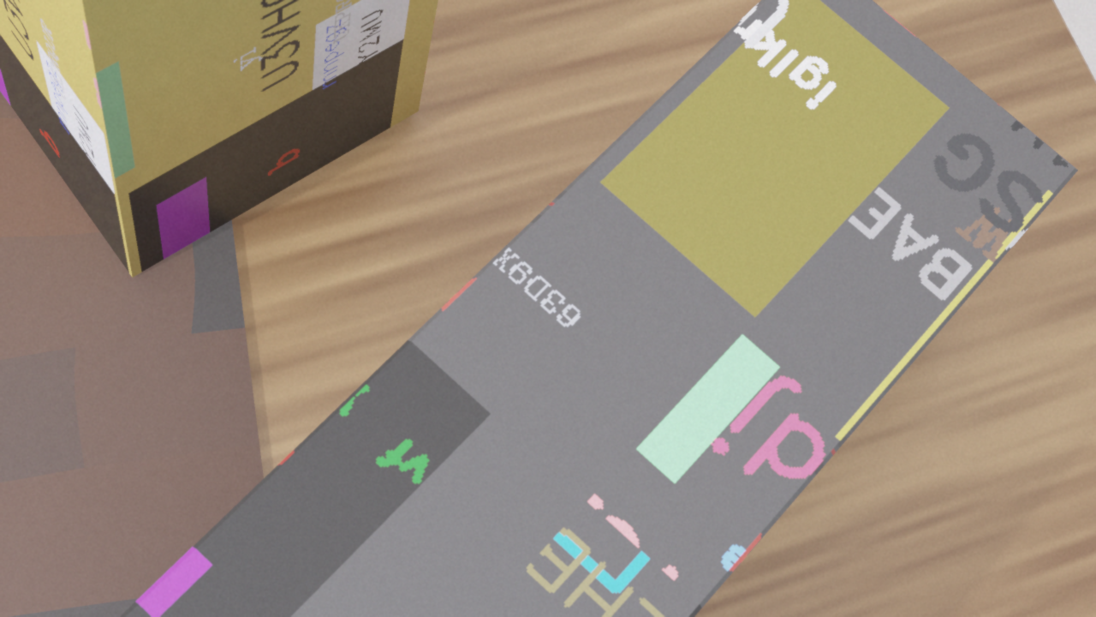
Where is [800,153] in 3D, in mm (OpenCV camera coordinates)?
(47, -29, 311)

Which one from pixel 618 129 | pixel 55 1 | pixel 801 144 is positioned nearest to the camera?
pixel 55 1

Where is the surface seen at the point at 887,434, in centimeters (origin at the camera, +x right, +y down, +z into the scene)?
(7.5, 2.8, 36.7)

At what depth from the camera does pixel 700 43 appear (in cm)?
39.7

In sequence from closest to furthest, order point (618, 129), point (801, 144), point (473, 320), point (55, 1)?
point (55, 1), point (473, 320), point (801, 144), point (618, 129)

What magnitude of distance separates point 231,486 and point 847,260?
0.131 meters

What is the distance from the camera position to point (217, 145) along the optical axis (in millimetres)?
324

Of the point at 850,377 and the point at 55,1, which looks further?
the point at 850,377

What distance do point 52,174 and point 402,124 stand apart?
77mm

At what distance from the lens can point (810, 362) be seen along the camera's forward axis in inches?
11.62

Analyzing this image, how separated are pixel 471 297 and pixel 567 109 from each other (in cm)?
10.6

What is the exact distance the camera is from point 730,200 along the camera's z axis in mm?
305

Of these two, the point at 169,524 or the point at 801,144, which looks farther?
the point at 169,524

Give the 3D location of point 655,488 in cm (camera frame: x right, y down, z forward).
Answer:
(1.8, 3.1, 28.2)

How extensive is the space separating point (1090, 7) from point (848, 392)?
1321mm

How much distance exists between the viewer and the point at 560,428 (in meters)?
0.283

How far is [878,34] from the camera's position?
1.063 feet

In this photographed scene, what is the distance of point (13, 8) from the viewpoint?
29.9 centimetres

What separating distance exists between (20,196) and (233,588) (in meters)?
0.128

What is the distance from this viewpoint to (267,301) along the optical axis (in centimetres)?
35.6

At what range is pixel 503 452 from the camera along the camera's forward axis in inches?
11.02

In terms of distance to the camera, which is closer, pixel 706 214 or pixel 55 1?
pixel 55 1

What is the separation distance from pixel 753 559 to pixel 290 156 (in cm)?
12.9
